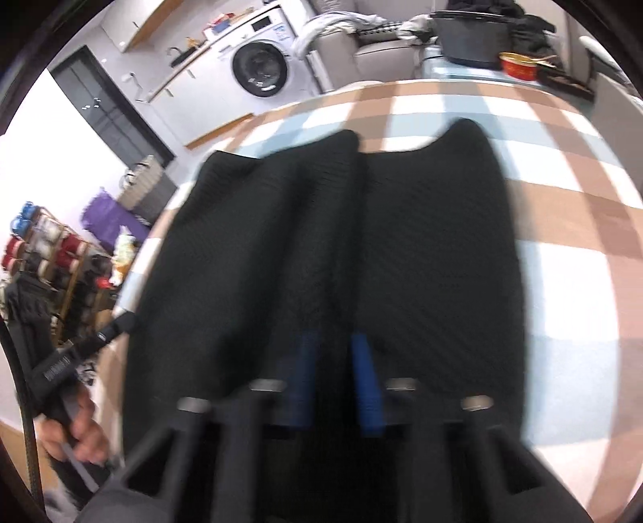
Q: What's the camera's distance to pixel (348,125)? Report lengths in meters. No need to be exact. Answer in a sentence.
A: Along the camera's viewing axis, pixel (348,125) is 0.29 m out.
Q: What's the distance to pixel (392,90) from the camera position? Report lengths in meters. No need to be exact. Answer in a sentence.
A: Pixel (392,90) appears at a camera distance of 0.33 m.
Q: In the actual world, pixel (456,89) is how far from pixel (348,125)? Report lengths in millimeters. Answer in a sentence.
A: The distance of pixel (456,89) from pixel (348,125) is about 215 mm.
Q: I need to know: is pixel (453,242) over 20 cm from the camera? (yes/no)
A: no
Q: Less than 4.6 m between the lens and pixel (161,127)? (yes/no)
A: yes
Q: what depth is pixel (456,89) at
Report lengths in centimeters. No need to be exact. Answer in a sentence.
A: Pixel (456,89) lies at roughly 28 cm from the camera.
